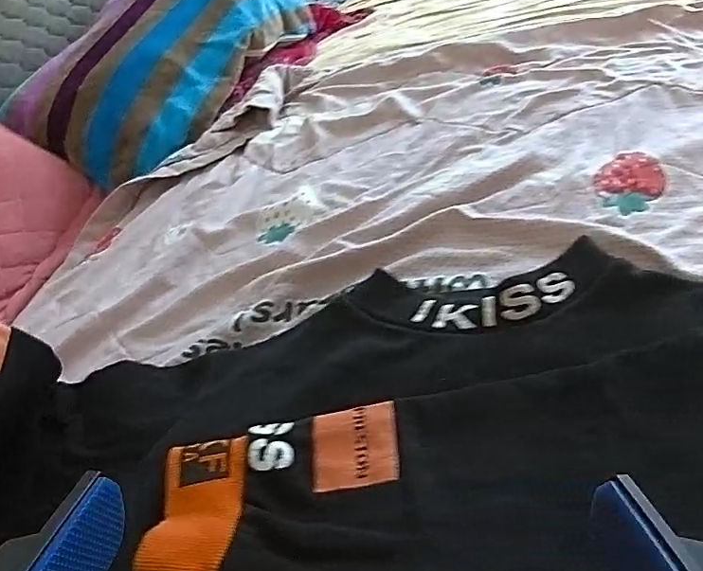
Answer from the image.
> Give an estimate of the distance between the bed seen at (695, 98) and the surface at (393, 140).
I get 290 mm.
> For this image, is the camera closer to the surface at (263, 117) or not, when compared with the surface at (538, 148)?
no
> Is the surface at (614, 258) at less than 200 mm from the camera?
no
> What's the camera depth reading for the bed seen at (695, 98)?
Approximately 422 mm.
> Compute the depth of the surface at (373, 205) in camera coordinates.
That's 468 mm.
